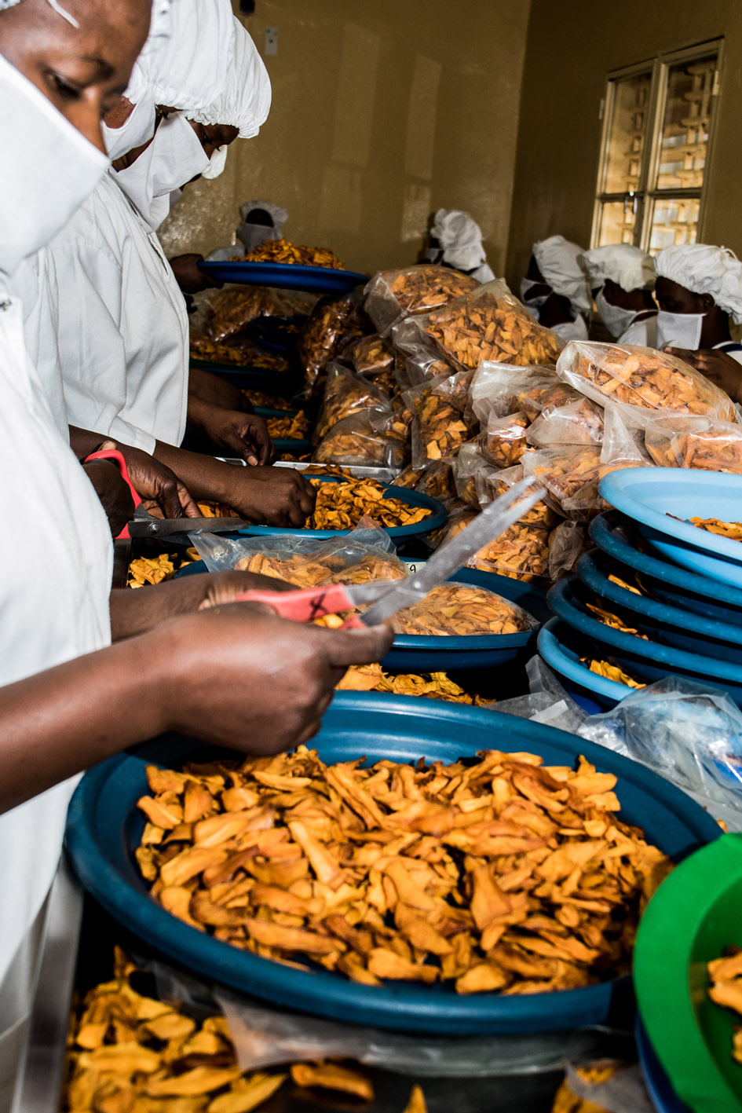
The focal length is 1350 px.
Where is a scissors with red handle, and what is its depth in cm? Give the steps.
Pixel: (410, 584)
Endpoints: (236, 600), (543, 496)
Apparent size = √((543 − 236)² + (600 − 496)²) = 324 px
Actual size ≈ 23.6 cm
Depth = focal length × actual size / apparent size = 1350 × 23.6 / 324 = 98.3 cm
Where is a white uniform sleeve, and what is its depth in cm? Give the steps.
Pixel: (93, 338)
Endpoints: (74, 240), (112, 439)
Apparent size = √((112 − 74)² + (439 − 240)²) = 203 px
Actual size ≈ 27.5 cm
Depth = focal length × actual size / apparent size = 1350 × 27.5 / 203 = 182.9 cm
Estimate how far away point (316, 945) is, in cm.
92.1
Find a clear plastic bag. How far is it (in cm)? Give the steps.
Pixel: (305, 554)
Endpoints: (200, 554), (400, 561)
Apparent size = √((400 − 200)² + (561 − 554)²) = 200 px
Actual size ≈ 23.7 cm
Depth = focal length × actual size / apparent size = 1350 × 23.7 / 200 = 160.0 cm
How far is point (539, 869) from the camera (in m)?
0.997
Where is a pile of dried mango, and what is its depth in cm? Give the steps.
Pixel: (407, 866)
Endpoints: (144, 843), (652, 888)
Apparent size = √((652 − 144)² + (888 − 843)²) = 510 px
Actual size ≈ 37.5 cm
Depth = focal length × actual size / apparent size = 1350 × 37.5 / 510 = 99.3 cm
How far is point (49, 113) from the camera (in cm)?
100.6
